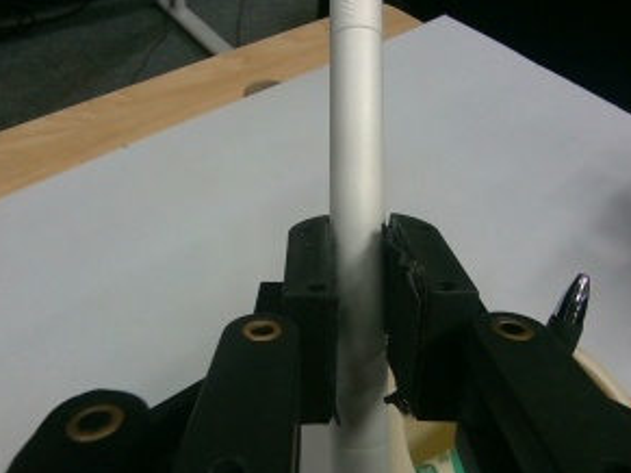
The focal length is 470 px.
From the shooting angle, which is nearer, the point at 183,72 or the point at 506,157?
the point at 506,157

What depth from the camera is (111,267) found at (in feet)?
0.948

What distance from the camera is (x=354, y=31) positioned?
10.3 cm

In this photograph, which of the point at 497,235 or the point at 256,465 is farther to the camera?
the point at 497,235

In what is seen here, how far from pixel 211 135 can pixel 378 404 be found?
31.5 centimetres

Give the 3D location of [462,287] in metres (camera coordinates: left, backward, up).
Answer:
(-0.024, -0.078, -0.008)

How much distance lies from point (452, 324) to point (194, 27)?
5.763ft

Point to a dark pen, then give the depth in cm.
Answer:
[571,304], 16.2 cm

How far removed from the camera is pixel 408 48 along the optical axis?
0.494 m

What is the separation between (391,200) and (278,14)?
1.699 metres

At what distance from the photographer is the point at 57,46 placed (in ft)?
5.031

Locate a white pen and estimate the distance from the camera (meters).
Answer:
(356, 176), 0.102 meters

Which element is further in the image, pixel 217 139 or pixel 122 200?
pixel 217 139

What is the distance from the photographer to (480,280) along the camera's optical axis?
310mm

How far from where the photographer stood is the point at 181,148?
1.190 feet

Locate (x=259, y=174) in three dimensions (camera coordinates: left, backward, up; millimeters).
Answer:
(42, -353, 46)

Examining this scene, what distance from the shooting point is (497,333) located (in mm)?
71

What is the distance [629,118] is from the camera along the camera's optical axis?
45.0 centimetres

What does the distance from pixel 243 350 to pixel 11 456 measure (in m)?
0.218
